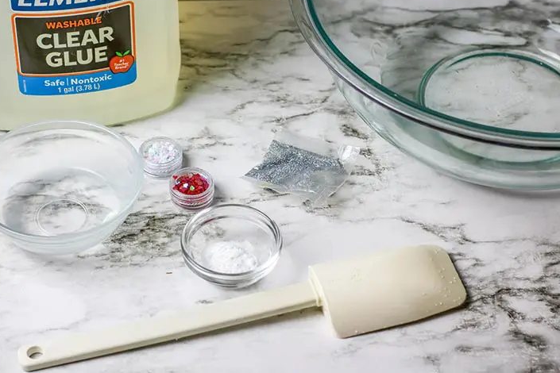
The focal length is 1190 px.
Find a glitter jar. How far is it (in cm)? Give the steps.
Location: (191, 189)
Edges: (169, 184), (214, 194)
Span in the image = sqrt((214 - 169)**2 + (194 - 184)**2) = 46 px
True span ~ 3.0 cm
Distance = focal length * true span / span in the image = 1190 * 3.0 / 46 = 77.6 cm
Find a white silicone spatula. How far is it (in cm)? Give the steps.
Location: (326, 286)
Edges: (18, 356), (457, 274)
Span in the image = sqrt((457 - 18)**2 + (356 - 274)**2) = 447 px
True span ~ 26.9 cm
Distance = focal length * true span / span in the image = 1190 * 26.9 / 447 = 71.6 cm
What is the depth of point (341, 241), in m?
0.771
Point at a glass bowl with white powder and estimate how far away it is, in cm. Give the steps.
Location: (231, 245)
Edges: (180, 243), (281, 247)
Span in the image = sqrt((281 - 180)**2 + (247 - 243)**2) = 101 px
True span ~ 6.5 cm
Distance = focal length * true span / span in the image = 1190 * 6.5 / 101 = 76.6 cm
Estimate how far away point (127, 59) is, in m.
0.817
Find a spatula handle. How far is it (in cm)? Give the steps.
Location: (168, 328)
Edges: (20, 361), (315, 294)
Span in the image = sqrt((315 - 20)**2 + (361 - 294)**2) = 303 px
True span ~ 18.0 cm
Distance = focal length * true span / span in the image = 1190 * 18.0 / 303 = 70.7 cm
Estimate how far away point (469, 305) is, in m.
0.739
